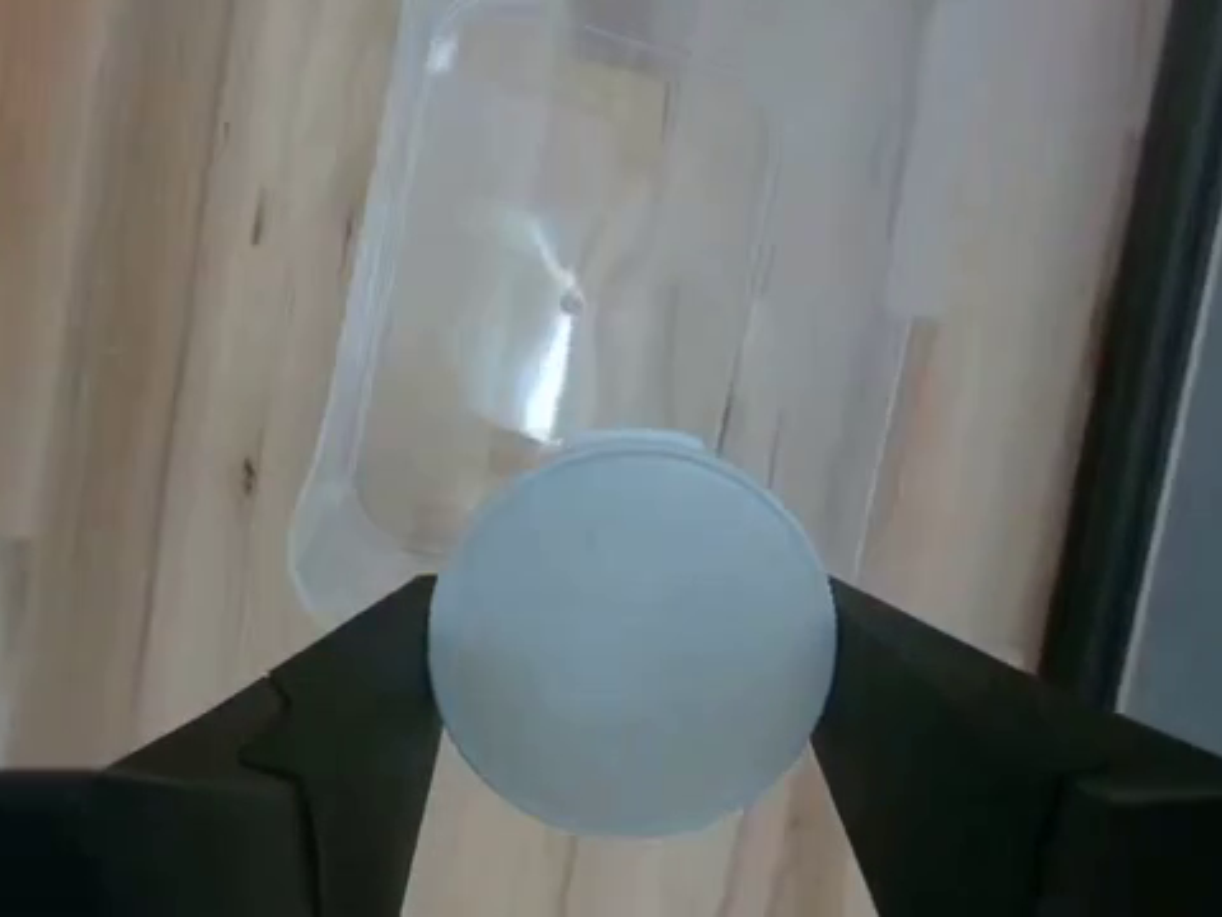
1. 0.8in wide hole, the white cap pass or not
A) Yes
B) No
B) No
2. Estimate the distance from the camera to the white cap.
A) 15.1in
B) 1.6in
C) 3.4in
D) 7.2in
C) 3.4in
